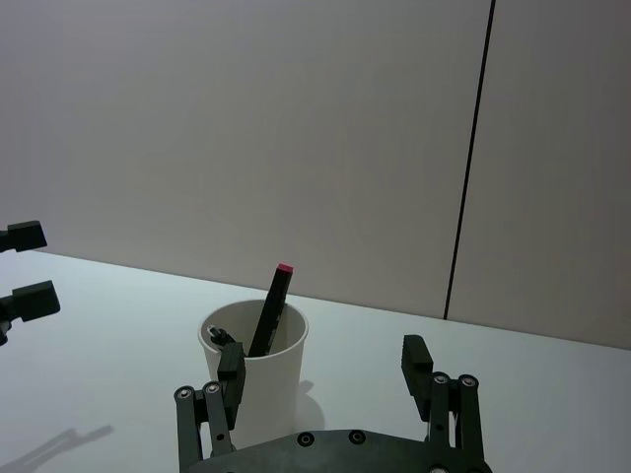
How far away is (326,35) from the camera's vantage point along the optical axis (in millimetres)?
457

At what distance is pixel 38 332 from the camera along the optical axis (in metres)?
0.49

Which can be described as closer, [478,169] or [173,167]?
[478,169]

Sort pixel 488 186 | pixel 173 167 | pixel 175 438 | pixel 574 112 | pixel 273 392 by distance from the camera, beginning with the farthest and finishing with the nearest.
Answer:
pixel 173 167 > pixel 488 186 > pixel 574 112 > pixel 175 438 > pixel 273 392

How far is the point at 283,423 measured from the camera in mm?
343

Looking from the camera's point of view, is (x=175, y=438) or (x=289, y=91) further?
(x=289, y=91)

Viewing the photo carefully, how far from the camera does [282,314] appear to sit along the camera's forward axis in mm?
352

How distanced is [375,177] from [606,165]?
254 millimetres

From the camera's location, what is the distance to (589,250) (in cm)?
45.7

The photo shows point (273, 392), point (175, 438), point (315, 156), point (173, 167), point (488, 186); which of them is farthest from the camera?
point (173, 167)

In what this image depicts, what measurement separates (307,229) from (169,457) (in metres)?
0.32

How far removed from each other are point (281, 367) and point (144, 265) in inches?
17.69

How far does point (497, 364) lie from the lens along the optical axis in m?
0.46

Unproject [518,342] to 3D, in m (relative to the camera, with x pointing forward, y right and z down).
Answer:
(0.503, 0.267, 0.138)

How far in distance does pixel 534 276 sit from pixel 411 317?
0.550 feet

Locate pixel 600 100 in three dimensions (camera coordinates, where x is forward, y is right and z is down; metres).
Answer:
(0.398, 0.298, -0.142)

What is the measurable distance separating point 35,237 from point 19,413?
0.647 feet

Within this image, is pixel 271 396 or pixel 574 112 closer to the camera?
pixel 271 396

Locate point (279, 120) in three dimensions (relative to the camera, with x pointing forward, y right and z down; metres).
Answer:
(0.512, -0.044, -0.154)

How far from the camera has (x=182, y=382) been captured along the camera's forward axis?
421 mm

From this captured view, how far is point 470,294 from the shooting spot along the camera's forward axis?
523 millimetres

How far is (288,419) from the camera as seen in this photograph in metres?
0.35

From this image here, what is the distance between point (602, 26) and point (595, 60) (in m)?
0.03
